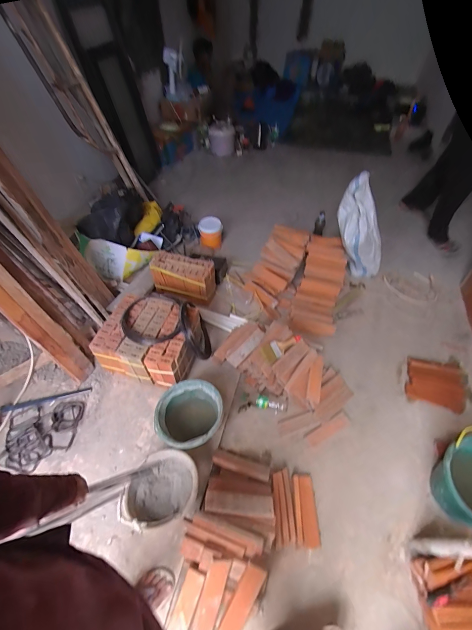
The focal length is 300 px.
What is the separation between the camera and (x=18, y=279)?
1140 mm

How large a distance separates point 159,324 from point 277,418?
26.68 inches

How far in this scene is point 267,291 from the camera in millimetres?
1768

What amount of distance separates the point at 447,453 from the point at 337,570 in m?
0.55

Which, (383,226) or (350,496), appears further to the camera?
(383,226)

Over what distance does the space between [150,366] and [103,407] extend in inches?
12.31

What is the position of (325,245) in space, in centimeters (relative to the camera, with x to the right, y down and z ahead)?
(56.3, -43.5, 186.6)

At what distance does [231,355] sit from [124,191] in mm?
1146

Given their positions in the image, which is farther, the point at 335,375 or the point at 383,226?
the point at 383,226

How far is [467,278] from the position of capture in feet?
5.74

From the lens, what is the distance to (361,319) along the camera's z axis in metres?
1.61

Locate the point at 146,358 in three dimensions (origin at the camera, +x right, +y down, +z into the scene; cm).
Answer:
(-37.8, 18.3, 125.4)

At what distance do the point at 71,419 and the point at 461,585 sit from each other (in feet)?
4.93

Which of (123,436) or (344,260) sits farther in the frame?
(344,260)

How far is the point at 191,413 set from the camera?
127.9cm

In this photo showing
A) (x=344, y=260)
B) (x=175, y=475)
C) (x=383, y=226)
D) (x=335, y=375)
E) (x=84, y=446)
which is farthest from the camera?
(x=383, y=226)

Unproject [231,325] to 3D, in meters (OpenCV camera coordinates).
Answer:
(-0.026, 0.059, 1.613)

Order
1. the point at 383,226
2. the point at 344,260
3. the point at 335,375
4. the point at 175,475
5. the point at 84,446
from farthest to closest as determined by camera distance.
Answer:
the point at 383,226 > the point at 344,260 > the point at 335,375 > the point at 84,446 > the point at 175,475

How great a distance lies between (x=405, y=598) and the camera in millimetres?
948

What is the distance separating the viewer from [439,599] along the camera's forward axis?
0.86 metres

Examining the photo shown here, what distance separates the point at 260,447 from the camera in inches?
49.03

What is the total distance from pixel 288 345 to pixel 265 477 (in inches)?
21.04

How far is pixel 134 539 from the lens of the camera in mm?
1049
